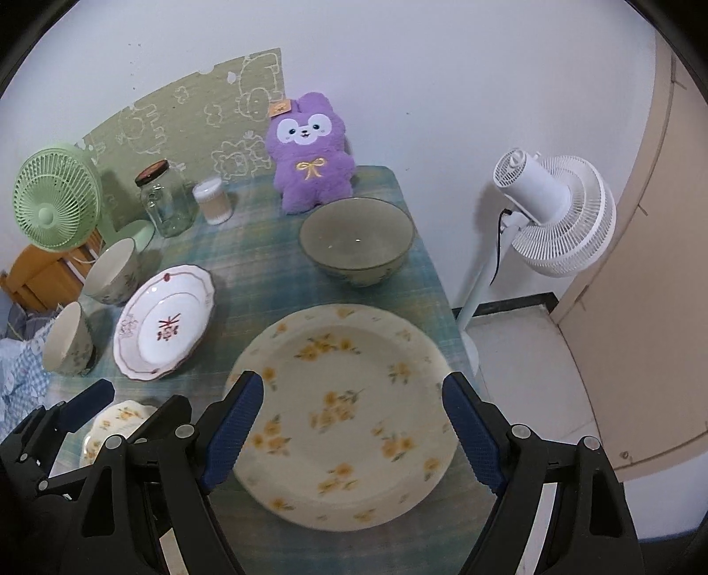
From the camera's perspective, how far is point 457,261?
79.9cm

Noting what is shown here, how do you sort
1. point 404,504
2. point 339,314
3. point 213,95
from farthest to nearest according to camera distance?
point 213,95
point 339,314
point 404,504

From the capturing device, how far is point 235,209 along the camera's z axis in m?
0.459

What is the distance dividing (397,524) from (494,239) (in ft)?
2.593

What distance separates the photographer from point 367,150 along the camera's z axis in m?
0.495

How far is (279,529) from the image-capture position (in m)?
0.171

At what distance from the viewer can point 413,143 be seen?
48.7cm

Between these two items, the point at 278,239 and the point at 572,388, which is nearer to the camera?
the point at 278,239

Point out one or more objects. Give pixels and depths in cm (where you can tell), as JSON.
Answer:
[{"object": "scalloped yellow-flowered plate", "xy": [117, 419]}, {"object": "white floor fan", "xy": [552, 212], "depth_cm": 40.3}, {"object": "round yellow-flowered plate", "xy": [349, 411], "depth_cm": 23.3}, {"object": "red-trimmed plate", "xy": [165, 322], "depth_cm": 30.5}]

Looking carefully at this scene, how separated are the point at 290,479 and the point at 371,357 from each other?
134 millimetres

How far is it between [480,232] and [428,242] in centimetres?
16.5

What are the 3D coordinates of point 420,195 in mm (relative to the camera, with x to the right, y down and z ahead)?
(161, -254, 597)

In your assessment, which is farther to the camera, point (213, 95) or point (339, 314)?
point (213, 95)

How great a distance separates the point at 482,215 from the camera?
65.9 centimetres

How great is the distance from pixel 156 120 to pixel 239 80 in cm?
18.9

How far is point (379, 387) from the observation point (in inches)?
9.62

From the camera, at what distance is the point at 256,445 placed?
0.645ft

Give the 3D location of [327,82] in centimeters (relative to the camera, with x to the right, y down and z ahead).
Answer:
(-4.3, -39.5, 36.9)
